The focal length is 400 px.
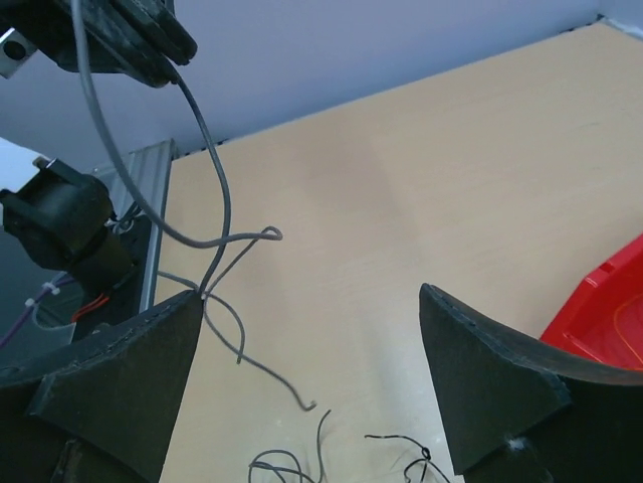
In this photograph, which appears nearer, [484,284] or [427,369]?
[427,369]

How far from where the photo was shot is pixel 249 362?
0.361 metres

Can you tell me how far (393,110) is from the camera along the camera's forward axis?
1.909 feet

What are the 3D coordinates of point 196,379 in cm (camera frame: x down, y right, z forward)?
(12.4, -11.6, 36.2)

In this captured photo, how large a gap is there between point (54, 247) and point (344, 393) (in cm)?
29.8

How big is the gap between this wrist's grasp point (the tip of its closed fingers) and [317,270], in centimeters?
26.6

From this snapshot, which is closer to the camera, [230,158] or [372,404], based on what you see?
[372,404]

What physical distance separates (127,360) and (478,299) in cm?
31.7

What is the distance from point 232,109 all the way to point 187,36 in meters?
0.593

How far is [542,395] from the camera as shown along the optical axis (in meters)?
0.066

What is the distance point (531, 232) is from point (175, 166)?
19.95 inches

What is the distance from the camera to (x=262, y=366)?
35.5 centimetres

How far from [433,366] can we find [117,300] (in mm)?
409

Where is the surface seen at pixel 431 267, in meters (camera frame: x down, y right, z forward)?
(0.022, 0.105, 0.384)

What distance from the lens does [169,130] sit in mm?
662

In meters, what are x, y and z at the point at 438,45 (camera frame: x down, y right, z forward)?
(-0.323, 0.188, 0.643)

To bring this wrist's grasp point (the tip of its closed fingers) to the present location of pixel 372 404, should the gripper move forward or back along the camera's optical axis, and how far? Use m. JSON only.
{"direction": "forward", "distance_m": 0.163}

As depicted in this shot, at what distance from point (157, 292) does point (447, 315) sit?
403 mm

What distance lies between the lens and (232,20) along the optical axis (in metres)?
0.562

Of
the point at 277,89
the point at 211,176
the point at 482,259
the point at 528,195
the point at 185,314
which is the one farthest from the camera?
the point at 277,89

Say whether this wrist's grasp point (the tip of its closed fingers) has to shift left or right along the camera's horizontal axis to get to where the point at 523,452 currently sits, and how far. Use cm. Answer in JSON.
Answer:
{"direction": "right", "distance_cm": 4.2}

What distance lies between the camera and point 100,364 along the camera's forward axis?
0.082 metres

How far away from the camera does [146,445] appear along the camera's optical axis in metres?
0.102

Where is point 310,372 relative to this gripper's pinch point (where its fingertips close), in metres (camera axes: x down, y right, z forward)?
(0.091, -0.006, 0.193)

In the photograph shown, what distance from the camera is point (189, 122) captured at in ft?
2.163

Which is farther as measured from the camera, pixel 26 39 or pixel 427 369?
pixel 427 369

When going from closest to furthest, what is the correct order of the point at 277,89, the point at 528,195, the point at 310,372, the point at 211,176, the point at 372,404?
the point at 372,404
the point at 310,372
the point at 528,195
the point at 211,176
the point at 277,89
